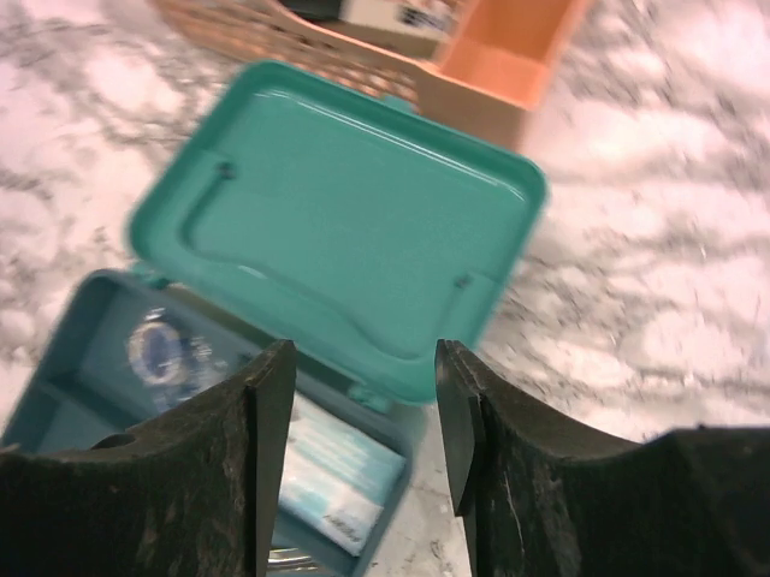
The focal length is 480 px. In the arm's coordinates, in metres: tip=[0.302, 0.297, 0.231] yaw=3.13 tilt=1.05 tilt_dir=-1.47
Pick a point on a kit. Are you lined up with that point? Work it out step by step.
Kit: pixel (325, 219)
Where the gripper would land if it went straight down: (411, 356)
Offset right in the image ≈ -0.053 m
Offset up in the image ≈ 0.086 m
Image right, in the arm's axes = (cos(yaw), sin(yaw)) = (cos(3.13), sin(3.13)) = (-1.000, 0.012)
Image up, in the arm's axes = (-sin(yaw), cos(yaw)) = (-0.012, -1.000)
Move = offset right × image right + offset up × image up = -0.053 × (-1.000, 0.012) + 0.086 × (-0.012, -1.000) = (0.052, -0.087) m
Target = tip + move = (0.302, 0.297) + (0.052, -0.087) = (0.354, 0.210) m
Length of the move = √(0.052² + (-0.087)²) = 0.101 m
Lined up (within 0.02 m)? 0.101 ≥ 0.02, so no
